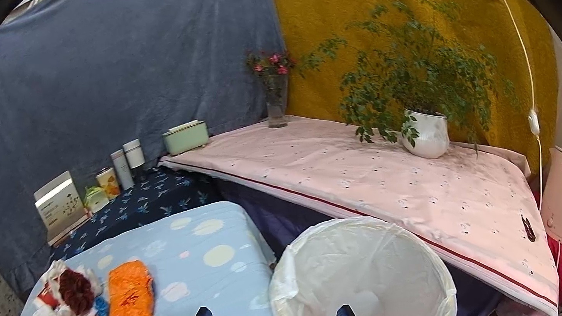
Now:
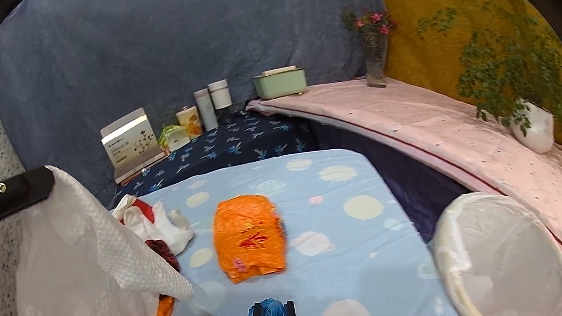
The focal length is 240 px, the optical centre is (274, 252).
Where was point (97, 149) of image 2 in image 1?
[32, 212]
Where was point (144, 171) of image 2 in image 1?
[71, 233]
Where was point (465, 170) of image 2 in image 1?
[324, 200]
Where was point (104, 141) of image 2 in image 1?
[37, 205]
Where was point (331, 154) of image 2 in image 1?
[208, 209]
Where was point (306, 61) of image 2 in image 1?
[211, 112]
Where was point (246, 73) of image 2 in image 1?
[156, 130]
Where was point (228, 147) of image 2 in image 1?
[138, 207]
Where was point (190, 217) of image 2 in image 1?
[100, 276]
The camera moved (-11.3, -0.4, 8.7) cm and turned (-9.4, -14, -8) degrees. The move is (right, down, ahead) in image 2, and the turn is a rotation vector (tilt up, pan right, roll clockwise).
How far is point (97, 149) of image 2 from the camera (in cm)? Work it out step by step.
In image 1: (32, 212)
Lens distortion: too large to triangulate
Depth: about 68.7 cm
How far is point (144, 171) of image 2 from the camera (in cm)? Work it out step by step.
In image 1: (71, 233)
Lens distortion: too large to triangulate
Depth: about 71.9 cm
